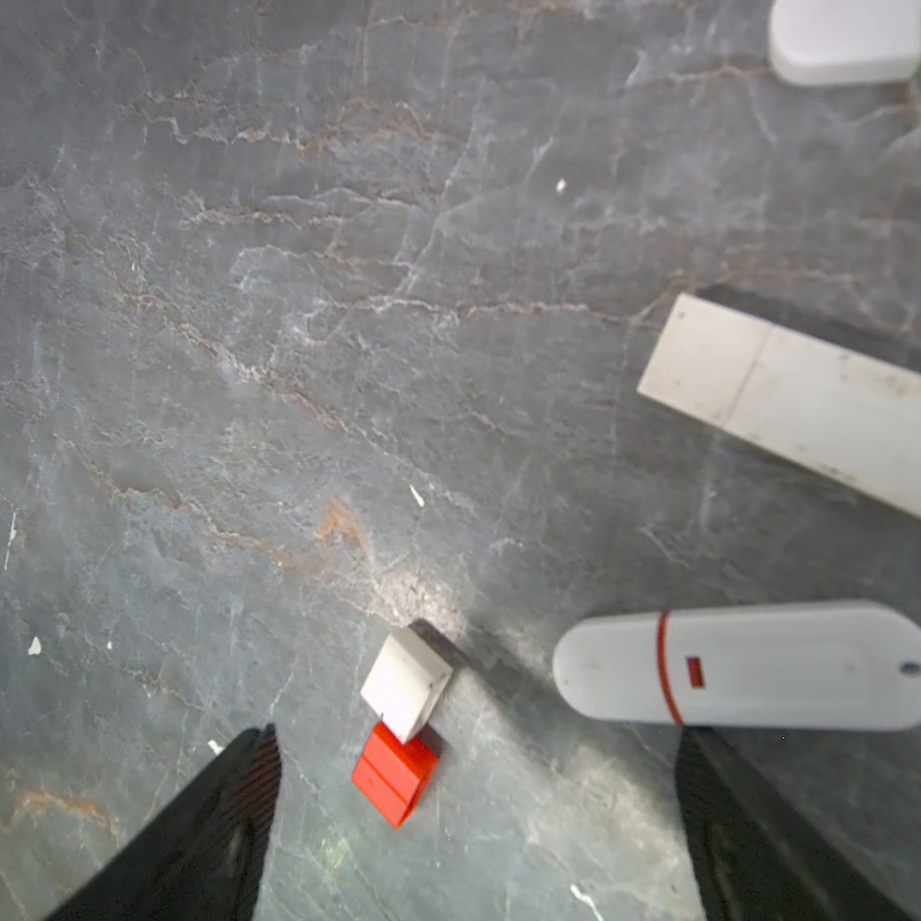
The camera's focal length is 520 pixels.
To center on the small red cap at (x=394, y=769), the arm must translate left.
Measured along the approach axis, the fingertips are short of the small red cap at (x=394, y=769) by 1.4 centimeters.
